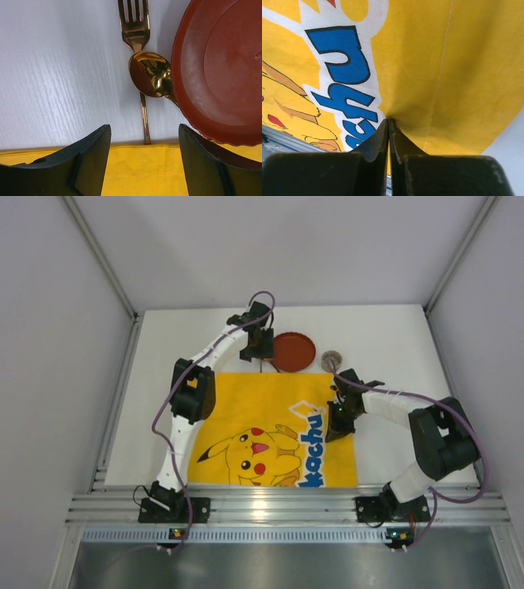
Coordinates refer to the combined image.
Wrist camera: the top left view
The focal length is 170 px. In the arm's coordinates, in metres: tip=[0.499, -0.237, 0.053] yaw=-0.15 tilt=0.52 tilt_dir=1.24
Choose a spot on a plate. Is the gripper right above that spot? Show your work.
Plate: at (229, 66)
Spot straight below the gripper: (141, 116)
Offset right in the image ≈ 0.082 m
Offset up in the image ≈ 0.048 m
Image right, in the arm's axes = (cos(yaw), sin(yaw)) = (cos(-0.15), sin(-0.15)) = (0.989, -0.149)
Image up, in the arm's axes = (-sin(yaw), cos(yaw)) = (0.149, 0.989)
Move = offset right × image right + offset up × image up = 0.082 × (0.989, -0.149) + 0.048 × (0.149, 0.989) = (0.088, 0.035) m
New position = tip + move = (0.499, -0.237) + (0.088, 0.035) = (0.587, -0.202) m
Length of the move = √(0.088² + 0.035²) = 0.095 m
Lined up (within 0.02 m)? 0.095 ≥ 0.02, so no
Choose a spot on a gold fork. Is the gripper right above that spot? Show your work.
Gold fork: at (134, 26)
Spot straight below the gripper: (141, 116)
Offset right in the image ≈ -0.005 m
Offset up in the image ≈ 0.082 m
Image right, in the arm's axes = (cos(yaw), sin(yaw)) = (cos(-0.15), sin(-0.15)) = (0.989, -0.149)
Image up, in the arm's axes = (-sin(yaw), cos(yaw)) = (0.149, 0.989)
Move = offset right × image right + offset up × image up = -0.005 × (0.989, -0.149) + 0.082 × (0.149, 0.989) = (0.007, 0.082) m
New position = tip + move = (0.499, -0.237) + (0.007, 0.082) = (0.506, -0.155) m
Length of the move = √(0.007² + 0.082²) = 0.082 m
Lined up (within 0.02 m)? 0.082 ≥ 0.02, so no
